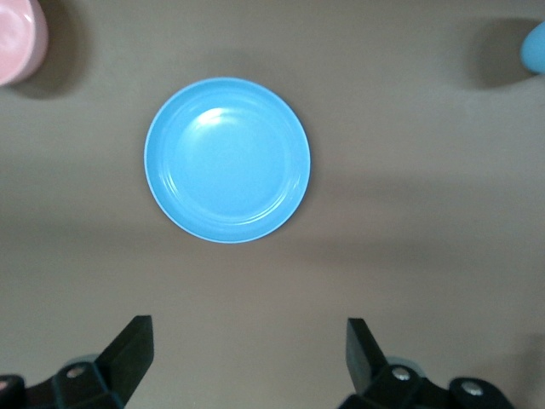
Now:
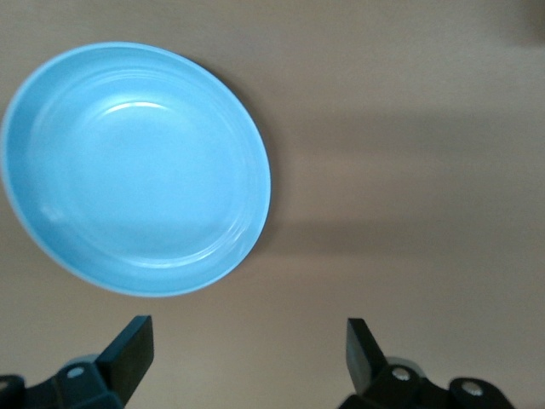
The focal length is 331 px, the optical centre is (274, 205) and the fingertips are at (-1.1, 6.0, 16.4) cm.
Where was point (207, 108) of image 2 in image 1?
[274, 120]
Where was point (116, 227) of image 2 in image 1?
[202, 195]
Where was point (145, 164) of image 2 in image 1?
[228, 153]
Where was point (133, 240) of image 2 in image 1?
[211, 205]
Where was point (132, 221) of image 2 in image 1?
[213, 192]
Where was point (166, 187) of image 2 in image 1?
[239, 169]
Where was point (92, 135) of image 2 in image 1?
[197, 132]
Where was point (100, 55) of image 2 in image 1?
[211, 85]
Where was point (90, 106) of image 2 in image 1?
[199, 114]
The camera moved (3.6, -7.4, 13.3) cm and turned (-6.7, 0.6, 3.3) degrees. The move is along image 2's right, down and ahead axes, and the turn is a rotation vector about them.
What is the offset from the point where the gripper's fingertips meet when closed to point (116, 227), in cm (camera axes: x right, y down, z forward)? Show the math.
In image 1: (202, 195)
Lens distortion: small
With the camera's turn undone = (202, 195) rotated by (6.7, -0.6, -3.3) degrees = (196, 160)
Parallax in x = 196 - 116 = 80 px
Pixels from centre = 196 - 274 = -78 px
Depth = (focal length * move right - pixels from centre * move ahead) / parallax = (331 * 3.6 - (-78) * 13.3) / 80 = (1191.6 - (-1037.4)) / 80 = 2229 / 80 = 27.9 cm
Right of the camera ≈ -13.5 cm
Down from the camera ≈ 1.8 cm
Offset = (right, down, depth) - fingertips = (-13.5, 1.8, 27.9) - (-1.1, 6.0, 16.4) = (-12.4, -4.2, 11.5) cm
If I closed now, would that point be between the fingertips? no
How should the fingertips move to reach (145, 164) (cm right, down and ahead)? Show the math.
In image 1: (228, 153)
Lens distortion: small
With the camera's turn undone = (228, 153) rotated by (6.7, -0.6, -3.3) degrees = (219, 115)
Parallax in x = 219 - 145 = 74 px
Pixels from centre = 219 - 274 = -55 px
Depth = (focal length * move right - pixels from centre * move ahead) / parallax = (331 * 3.6 - (-55) * 13.3) / 74 = (1191.6 - (-731.5)) / 74 = 1923.1 / 74 = 26.0 cm
Right of the camera = (x - centre x) * depth / focal length = (145 - 274) * 26.0 / 331 = -10.1 cm
Down from the camera = (y - centre y) * depth / focal length = (164 - 205) * 26.0 / 331 = -3.2 cm
Offset = (right, down, depth) - fingertips = (-10.1, -3.2, 26.0) - (-1.1, 6.0, 16.4) = (-9.0, -9.2, 9.6) cm
If I closed now, would that point be between the fingertips? no
